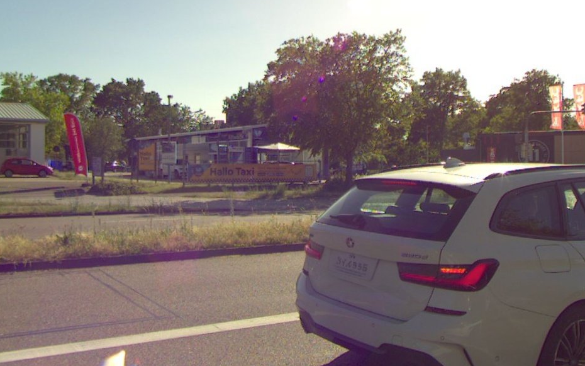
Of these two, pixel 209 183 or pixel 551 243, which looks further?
pixel 209 183

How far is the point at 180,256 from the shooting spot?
9.00 metres

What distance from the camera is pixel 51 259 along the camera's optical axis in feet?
26.6

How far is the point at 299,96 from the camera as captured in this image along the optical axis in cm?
3065

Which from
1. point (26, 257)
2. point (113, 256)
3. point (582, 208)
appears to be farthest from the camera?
point (113, 256)

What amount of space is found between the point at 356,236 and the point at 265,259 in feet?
16.5

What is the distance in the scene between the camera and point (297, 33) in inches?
1216

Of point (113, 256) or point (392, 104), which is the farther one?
point (392, 104)

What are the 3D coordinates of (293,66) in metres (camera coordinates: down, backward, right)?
(-5.65, -30.96, 0.03)

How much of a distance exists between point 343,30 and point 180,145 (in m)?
22.4

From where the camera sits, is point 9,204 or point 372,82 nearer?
point 9,204

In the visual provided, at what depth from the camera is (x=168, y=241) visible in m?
9.27

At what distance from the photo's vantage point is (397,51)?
105 feet

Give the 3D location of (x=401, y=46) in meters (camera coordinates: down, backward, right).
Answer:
(-7.10, -33.54, 5.89)

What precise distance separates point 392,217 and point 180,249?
19.0ft

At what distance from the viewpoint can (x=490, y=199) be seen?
3.67m

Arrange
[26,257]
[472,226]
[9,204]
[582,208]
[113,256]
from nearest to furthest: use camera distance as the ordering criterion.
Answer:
[472,226], [582,208], [26,257], [113,256], [9,204]

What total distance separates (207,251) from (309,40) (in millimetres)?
26061

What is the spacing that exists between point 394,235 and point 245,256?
579 cm

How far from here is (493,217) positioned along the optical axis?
3741mm

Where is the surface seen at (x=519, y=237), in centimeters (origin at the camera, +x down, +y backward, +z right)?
(30, -366, 131)

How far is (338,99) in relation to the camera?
30683mm

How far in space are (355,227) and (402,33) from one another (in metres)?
31.0
